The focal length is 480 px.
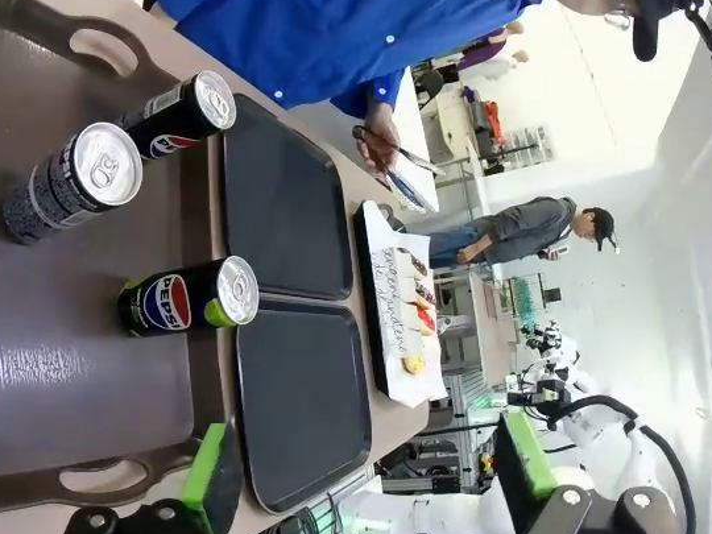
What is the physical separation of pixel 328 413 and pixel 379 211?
44.3cm

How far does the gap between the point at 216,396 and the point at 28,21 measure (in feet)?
1.284

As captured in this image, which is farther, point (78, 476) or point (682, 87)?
point (682, 87)

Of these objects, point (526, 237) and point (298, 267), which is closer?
point (298, 267)

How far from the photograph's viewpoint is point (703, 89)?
3216 millimetres

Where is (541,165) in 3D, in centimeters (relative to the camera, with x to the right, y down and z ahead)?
(175.0, -96.0, 422.4)

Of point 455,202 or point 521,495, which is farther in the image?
point 455,202

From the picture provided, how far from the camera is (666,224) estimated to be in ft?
12.953

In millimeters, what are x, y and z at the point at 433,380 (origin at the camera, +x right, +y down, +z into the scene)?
(174, 255, 1048)

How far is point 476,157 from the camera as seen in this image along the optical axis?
166.86 inches

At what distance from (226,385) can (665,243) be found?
4.716 m

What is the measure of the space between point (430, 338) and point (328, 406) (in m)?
0.443

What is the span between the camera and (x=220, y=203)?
1.760 feet

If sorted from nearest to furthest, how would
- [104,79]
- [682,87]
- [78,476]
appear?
[78,476] → [104,79] → [682,87]

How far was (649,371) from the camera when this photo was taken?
393.0 cm

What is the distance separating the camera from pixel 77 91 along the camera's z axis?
1.179 feet

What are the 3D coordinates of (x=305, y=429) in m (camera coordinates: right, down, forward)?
(-0.067, 0.214, 0.605)

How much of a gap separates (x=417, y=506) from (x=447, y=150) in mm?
3733

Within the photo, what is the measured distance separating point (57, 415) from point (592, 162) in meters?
4.605

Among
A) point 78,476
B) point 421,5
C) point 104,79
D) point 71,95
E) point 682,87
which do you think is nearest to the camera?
point 78,476

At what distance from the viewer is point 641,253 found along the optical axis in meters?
3.968

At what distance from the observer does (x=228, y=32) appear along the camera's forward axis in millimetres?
639

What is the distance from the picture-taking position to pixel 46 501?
256 millimetres
